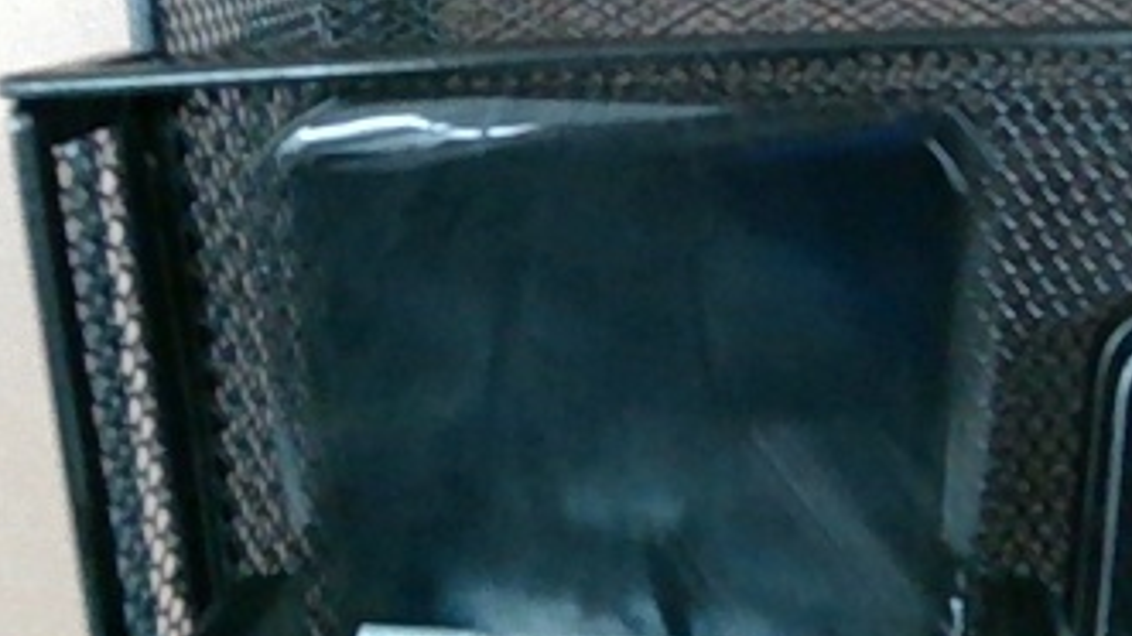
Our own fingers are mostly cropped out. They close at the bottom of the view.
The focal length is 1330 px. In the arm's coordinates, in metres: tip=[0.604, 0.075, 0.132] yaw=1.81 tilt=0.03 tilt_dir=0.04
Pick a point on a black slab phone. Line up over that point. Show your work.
Black slab phone: at (627, 480)
Where the gripper would land: (653, 627)
Offset right in the image ≈ -0.002 m
Offset up in the image ≈ 0.020 m
Image right, in the arm's axes = (cos(yaw), sin(yaw)) = (cos(1.81), sin(1.81)) = (-0.237, 0.972)
Image up, in the arm's axes = (-sin(yaw), cos(yaw)) = (-0.972, -0.237)
Move = offset right · image right + offset up · image up = -0.002 · (-0.237, 0.972) + 0.020 · (-0.972, -0.237) = (-0.019, -0.007) m
New position = tip + move = (0.604, 0.075) + (-0.019, -0.007) = (0.585, 0.068) m
Distance to move = √((-0.019)² + (-0.007)²) = 0.02025 m
Lined up to begin with (within 0.02 m)? 0.02025 ≥ 0.02, so no
